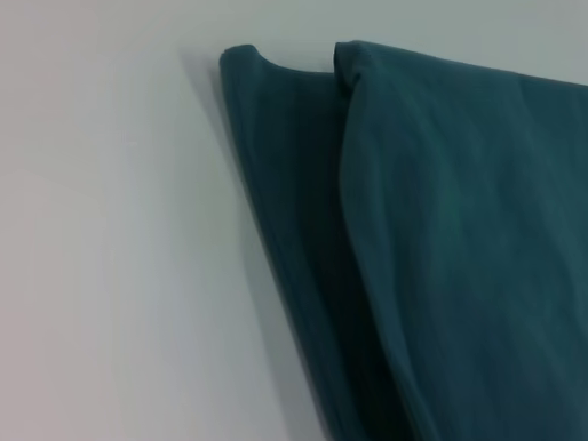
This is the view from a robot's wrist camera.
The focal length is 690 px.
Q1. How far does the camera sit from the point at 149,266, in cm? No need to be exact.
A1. approximately 22 cm

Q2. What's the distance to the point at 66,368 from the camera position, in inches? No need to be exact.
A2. approximately 8 in

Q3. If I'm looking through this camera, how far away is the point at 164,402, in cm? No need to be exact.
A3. approximately 20 cm

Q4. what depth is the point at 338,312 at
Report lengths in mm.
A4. approximately 238 mm

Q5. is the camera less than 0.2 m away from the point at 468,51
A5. no

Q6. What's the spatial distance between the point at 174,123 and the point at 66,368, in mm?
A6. approximately 99 mm

